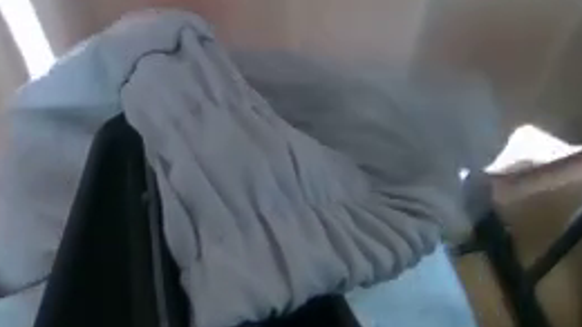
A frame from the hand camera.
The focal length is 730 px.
Pixel (536, 222) is at a depth of 127cm.
Comparing pixel (495, 245) with pixel (263, 25), the nearer to the camera is pixel (263, 25).
Pixel (520, 301) lies at roughly 120cm from the camera.
Looking through the camera, pixel (361, 34) is about 86cm away.
The photo places pixel (527, 281) at a depth of 119cm.
The actual distance between pixel (361, 34) and pixel (52, 45) is close to 36cm.
Looking through the camera, pixel (52, 45) is about 67cm away.
